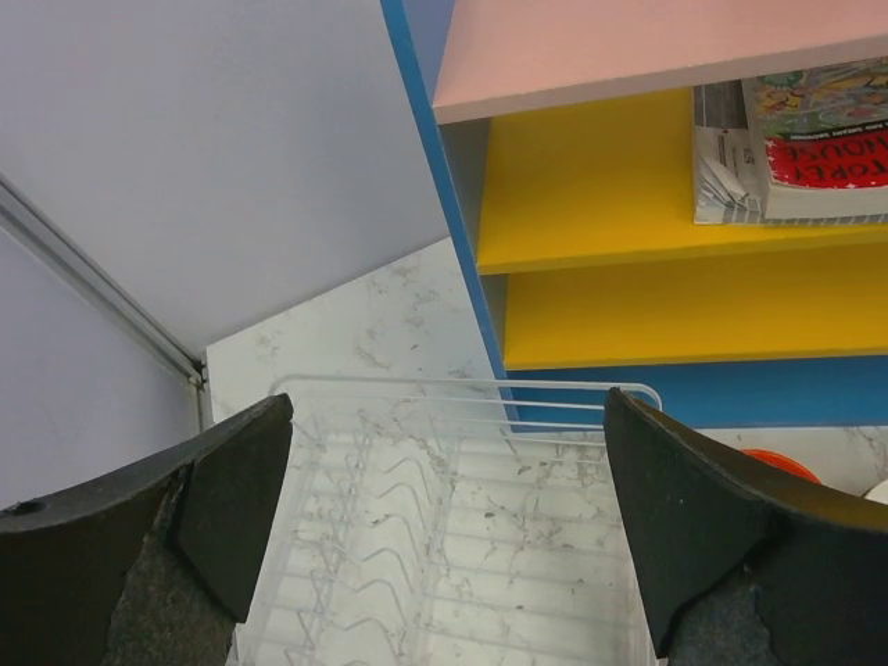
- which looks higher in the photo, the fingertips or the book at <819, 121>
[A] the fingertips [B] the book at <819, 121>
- B
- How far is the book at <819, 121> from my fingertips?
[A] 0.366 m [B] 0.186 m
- A
